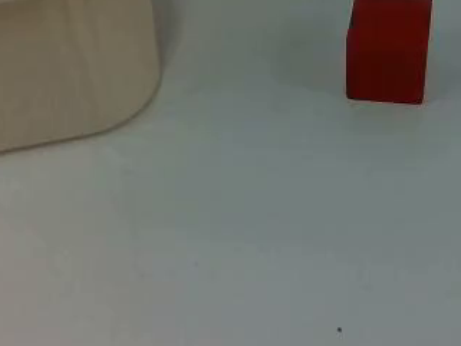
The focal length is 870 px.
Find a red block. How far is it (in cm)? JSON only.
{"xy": [389, 46], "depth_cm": 51.2}
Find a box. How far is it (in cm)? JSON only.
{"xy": [13, 66], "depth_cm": 47.0}
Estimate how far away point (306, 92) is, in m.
0.56
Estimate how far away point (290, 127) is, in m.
0.54
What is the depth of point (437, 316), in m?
0.45
